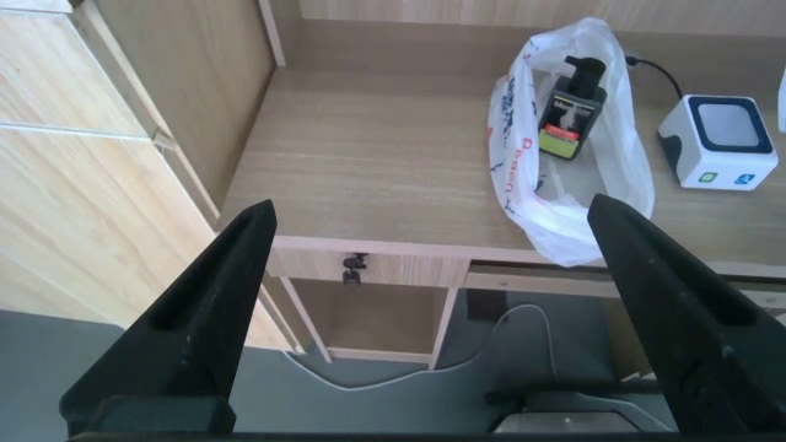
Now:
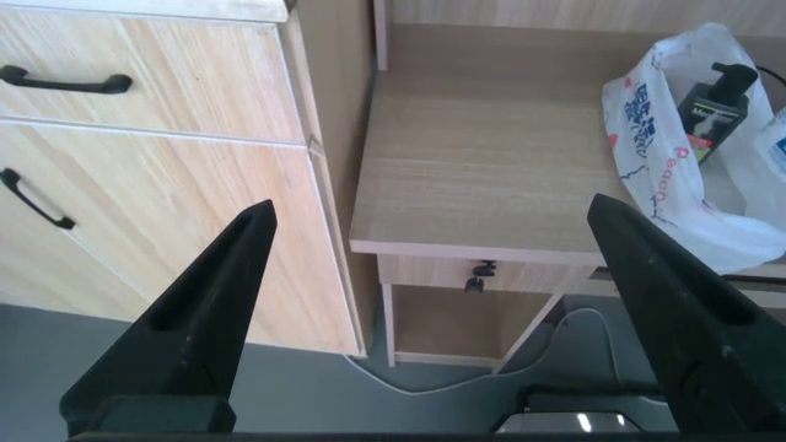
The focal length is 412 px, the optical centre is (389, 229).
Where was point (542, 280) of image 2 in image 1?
[423, 273]
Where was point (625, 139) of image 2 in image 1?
[498, 132]
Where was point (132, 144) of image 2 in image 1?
out of view
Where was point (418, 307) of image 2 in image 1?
[353, 303]
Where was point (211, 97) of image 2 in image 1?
[40, 89]
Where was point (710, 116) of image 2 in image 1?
[570, 108]
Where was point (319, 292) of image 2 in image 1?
hidden
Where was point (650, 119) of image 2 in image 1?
[511, 112]
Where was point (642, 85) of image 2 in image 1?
[512, 78]
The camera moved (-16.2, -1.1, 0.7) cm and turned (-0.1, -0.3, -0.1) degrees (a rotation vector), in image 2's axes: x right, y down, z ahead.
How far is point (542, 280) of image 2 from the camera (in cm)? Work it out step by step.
Same point in image 1: (423, 273)
Lens distortion: small
Corrected for the turn = (423, 273) rotated by (0.1, 0.3, 0.1) degrees = (425, 272)
Shift in x = 425 - 542 = -117 px
Pixels from centre = 425 - 389 = 36 px
Depth = (focal length · move right - pixels from centre · move ahead) / shift = (412 · (-16.2) - 36 · 0.7) / (-117) = (-6674.4 - 25.2) / (-117) = -6699.6 / (-117) = 57.3 cm
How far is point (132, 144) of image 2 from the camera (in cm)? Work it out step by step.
Same point in image 1: out of view, so can't triangulate
Estimated depth ≈ 45.0 cm
